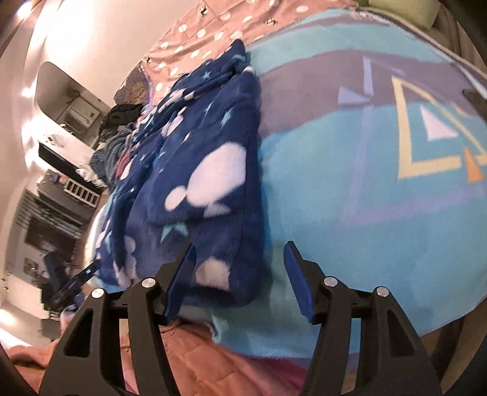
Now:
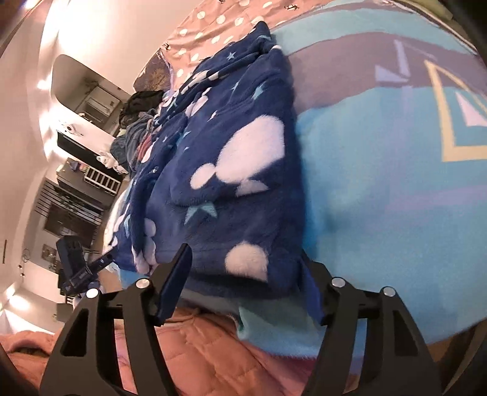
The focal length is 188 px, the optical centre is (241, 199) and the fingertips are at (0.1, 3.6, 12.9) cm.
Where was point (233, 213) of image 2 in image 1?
[202, 233]
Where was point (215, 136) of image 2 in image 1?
[187, 159]
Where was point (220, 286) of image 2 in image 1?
[194, 296]
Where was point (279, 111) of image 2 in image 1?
[244, 137]
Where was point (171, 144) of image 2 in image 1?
[147, 164]
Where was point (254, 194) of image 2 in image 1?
[219, 216]
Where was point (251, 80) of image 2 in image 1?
[222, 104]
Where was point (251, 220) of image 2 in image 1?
[217, 239]
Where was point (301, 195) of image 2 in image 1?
[260, 216]
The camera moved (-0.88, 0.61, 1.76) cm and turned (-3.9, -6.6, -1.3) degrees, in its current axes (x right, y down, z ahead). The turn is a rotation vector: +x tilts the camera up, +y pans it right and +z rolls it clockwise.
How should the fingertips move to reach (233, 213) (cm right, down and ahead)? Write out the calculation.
Same point in image 1: (202, 233)
Lens distortion: small
Corrected for the turn = (202, 233) rotated by (3.9, 6.6, 1.3) degrees = (224, 219)
Disparity in x = 224 - 233 = -9 px, too small to triangulate
Estimated depth ≈ 13.2 cm
Right of the camera = (x - centre x) · depth / focal length = (233 - 241) · 13.2 / 188 = -0.6 cm
Down from the camera = (y - centre y) · depth / focal length = (213 - 199) · 13.2 / 188 = 1.0 cm
From the fingertips = (right, down, depth) - fingertips = (-0.6, 1.0, 13.2) - (0.1, 3.6, 12.9) = (-0.7, -2.6, 0.3) cm
If I closed now, would that point be between the fingertips? no
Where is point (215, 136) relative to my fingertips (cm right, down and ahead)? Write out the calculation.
Same point in image 1: (187, 159)
Lens distortion: too large to triangulate
Estimated depth ≈ 18.6 cm
Right of the camera ≈ -2.7 cm
Down from the camera ≈ -6.5 cm
From the fingertips = (right, down, depth) - fingertips = (-2.7, -6.5, 18.6) - (0.1, 3.6, 12.9) = (-2.8, -10.1, 5.7) cm
If I closed now, would that point be between the fingertips? no
